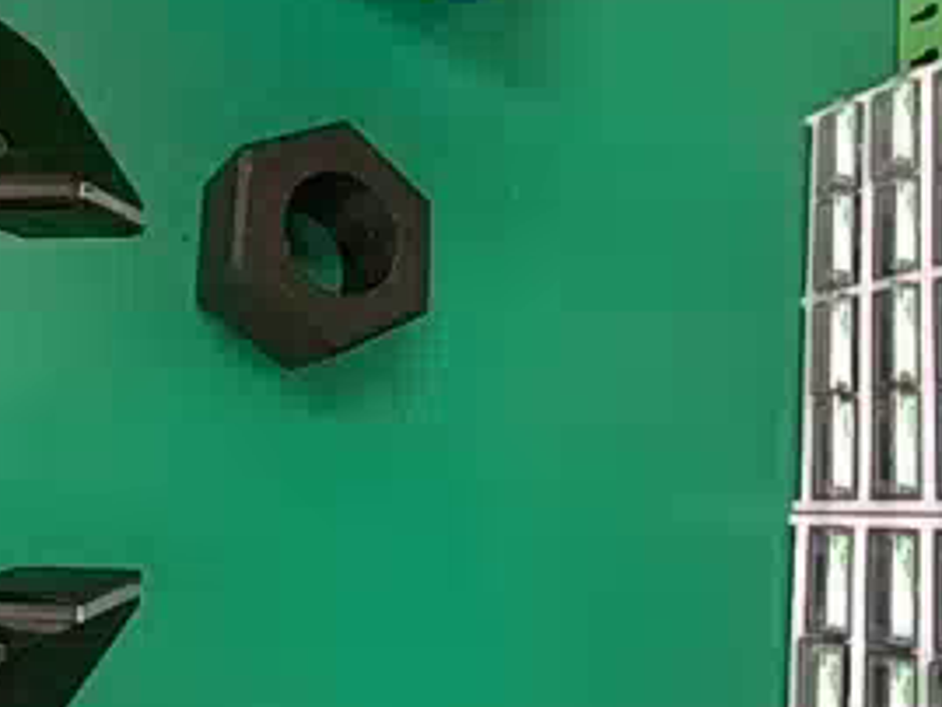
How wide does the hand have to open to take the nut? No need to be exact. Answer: Something like 9 cm.
